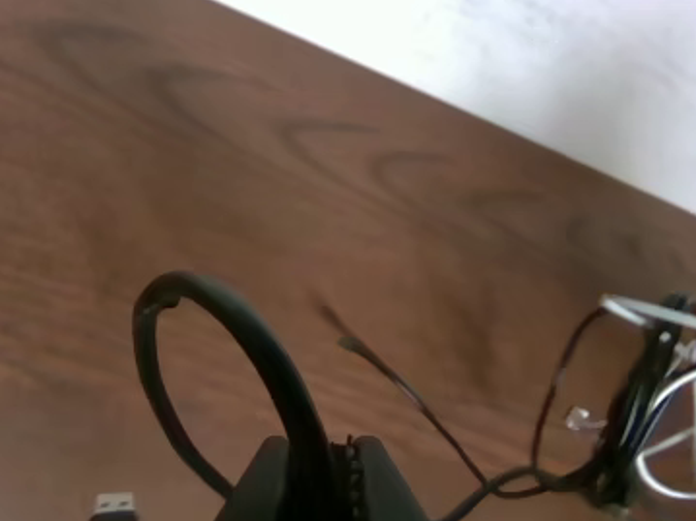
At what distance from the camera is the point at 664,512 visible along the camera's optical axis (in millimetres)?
615

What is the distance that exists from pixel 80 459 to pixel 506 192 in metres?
0.462

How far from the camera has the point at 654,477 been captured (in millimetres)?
623

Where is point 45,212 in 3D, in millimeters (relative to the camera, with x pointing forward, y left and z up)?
(420, 206, 33)

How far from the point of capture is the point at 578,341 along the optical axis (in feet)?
2.072

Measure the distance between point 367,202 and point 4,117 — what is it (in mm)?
291

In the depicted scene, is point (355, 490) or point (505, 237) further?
point (505, 237)

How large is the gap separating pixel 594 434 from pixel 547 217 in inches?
8.66

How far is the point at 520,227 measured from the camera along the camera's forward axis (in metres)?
0.641

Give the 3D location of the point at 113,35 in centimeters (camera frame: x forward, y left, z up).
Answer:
(48.5, 18.5, 17.7)

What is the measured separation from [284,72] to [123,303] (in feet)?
0.836

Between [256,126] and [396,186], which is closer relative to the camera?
[256,126]

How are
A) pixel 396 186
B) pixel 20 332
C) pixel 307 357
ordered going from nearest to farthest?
1. pixel 20 332
2. pixel 307 357
3. pixel 396 186

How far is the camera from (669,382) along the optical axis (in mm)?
357

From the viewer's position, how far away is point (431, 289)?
0.561 meters

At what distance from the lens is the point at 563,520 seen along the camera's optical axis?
553 millimetres

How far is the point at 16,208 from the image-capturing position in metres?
0.411

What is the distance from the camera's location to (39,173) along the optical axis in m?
0.425

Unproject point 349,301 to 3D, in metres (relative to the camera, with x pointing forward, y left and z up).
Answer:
(0.516, -0.001, -0.033)

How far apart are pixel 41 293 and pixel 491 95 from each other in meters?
0.452

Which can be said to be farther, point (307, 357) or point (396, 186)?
point (396, 186)

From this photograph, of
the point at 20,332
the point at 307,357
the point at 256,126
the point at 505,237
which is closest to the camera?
the point at 20,332

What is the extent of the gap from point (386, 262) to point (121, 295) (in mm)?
225
